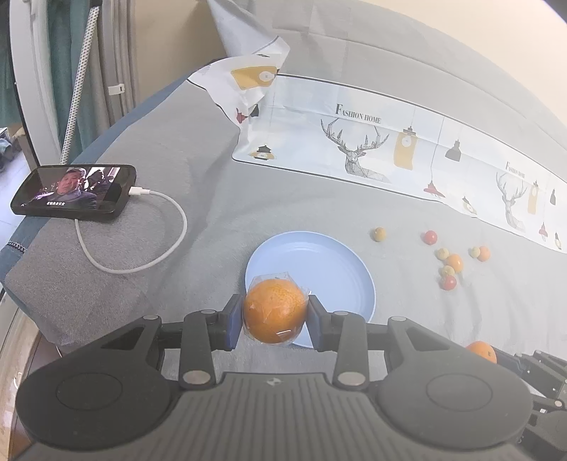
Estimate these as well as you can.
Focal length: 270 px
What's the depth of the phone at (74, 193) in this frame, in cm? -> 21.5 cm.
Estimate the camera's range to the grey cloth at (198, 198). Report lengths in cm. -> 38.0 cm.
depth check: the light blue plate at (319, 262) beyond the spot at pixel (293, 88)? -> No.
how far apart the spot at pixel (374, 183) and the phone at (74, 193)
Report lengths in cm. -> 60.2 cm.
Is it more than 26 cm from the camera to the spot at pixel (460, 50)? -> Yes.
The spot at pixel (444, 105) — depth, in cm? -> 55.5 cm.
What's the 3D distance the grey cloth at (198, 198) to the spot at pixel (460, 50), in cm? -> 77.6 cm.
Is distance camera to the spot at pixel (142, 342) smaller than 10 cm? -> Yes.
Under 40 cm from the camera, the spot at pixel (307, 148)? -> No.
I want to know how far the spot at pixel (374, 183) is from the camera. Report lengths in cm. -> 60.5 cm.
